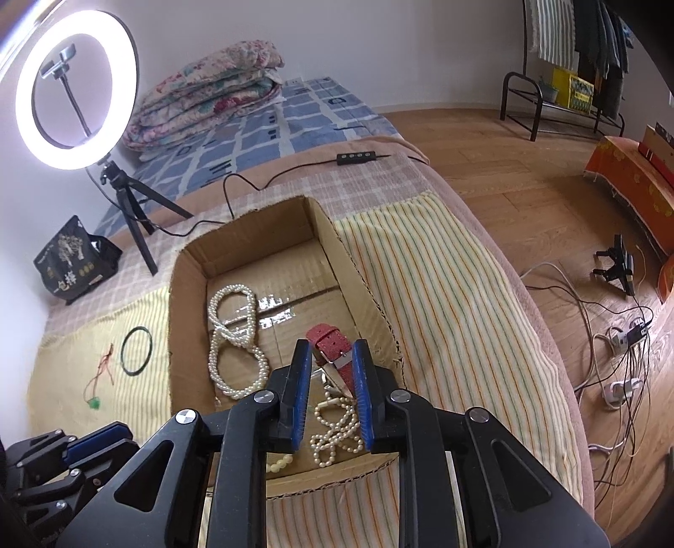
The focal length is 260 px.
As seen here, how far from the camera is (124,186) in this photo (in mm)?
295

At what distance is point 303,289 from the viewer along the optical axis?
26.9cm

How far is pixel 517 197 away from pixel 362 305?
93.6 cm

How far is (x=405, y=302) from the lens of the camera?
0.796ft

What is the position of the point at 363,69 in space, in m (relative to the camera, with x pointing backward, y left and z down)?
(-1.121, -0.180, -1.213)

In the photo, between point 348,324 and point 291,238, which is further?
point 291,238

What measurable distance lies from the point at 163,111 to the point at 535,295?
144.2 centimetres

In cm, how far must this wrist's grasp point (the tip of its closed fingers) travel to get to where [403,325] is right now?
12.0

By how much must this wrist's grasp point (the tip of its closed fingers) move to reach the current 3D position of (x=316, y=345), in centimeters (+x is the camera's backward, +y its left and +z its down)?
(-4.2, 1.2, 0.8)

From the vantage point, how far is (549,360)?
0.18 meters

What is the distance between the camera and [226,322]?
259mm

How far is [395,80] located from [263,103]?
889 millimetres

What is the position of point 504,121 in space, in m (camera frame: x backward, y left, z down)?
(-1.178, -1.129, -1.041)

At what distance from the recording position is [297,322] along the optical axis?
0.25 meters

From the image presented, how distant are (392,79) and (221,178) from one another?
132.8cm

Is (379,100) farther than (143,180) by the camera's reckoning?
Yes

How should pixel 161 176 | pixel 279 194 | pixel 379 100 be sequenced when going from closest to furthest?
1. pixel 279 194
2. pixel 161 176
3. pixel 379 100

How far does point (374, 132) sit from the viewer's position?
1.695ft

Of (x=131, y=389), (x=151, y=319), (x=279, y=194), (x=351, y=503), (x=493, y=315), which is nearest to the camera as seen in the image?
(x=351, y=503)

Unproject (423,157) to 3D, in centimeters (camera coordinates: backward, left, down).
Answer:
(-44.2, -17.9, -23.8)

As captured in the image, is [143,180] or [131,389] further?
[143,180]

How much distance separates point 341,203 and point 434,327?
0.708 ft

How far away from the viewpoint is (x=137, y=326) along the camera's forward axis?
0.29 metres

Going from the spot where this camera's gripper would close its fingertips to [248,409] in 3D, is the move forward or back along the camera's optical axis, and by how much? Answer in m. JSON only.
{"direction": "back", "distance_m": 0.058}

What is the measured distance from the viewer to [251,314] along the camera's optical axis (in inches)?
10.03

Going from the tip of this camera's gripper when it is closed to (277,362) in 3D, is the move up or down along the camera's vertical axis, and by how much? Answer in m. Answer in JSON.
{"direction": "down", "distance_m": 0.040}
